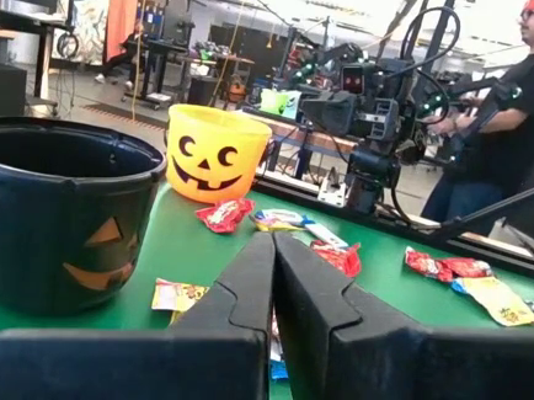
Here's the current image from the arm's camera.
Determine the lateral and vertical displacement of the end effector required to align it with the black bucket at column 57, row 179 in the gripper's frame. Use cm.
Left 13.3 centimetres, down 3.4 centimetres.
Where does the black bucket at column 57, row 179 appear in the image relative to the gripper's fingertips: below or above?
Above.
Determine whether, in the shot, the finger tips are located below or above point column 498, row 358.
Above.
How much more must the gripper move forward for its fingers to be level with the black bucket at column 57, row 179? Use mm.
155 millimetres.
